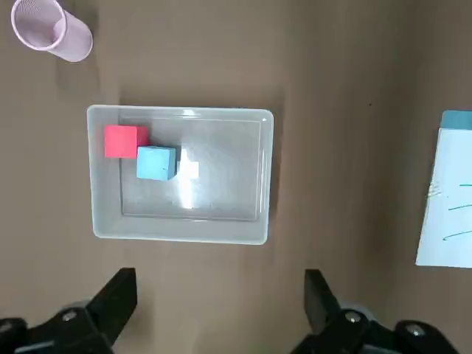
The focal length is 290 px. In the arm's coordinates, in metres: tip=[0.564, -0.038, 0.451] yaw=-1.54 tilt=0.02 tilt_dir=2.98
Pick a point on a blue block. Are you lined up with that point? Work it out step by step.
Blue block: at (156, 161)
Where the gripper would land: (237, 174)
Offset right in the picture ≈ -0.152 m
Offset up in the picture ≈ 0.033 m
Picture right, in the arm's axes = (cos(yaw), sin(yaw)) = (cos(-1.54), sin(-1.54)) = (0.031, -1.000)
Picture up, in the arm's axes = (-sin(yaw), cos(yaw)) = (1.000, 0.031)
Move = offset right × picture right + offset up × picture up = -0.152 × (0.031, -1.000) + 0.033 × (1.000, 0.031) = (0.028, 0.153) m
New position = tip + move = (0.564, -0.038) + (0.028, 0.153) = (0.592, 0.115) m
Distance to move = √(0.028² + 0.153²) = 0.156 m
Lined up (within 0.02 m)? 0.156 ≥ 0.02, so no
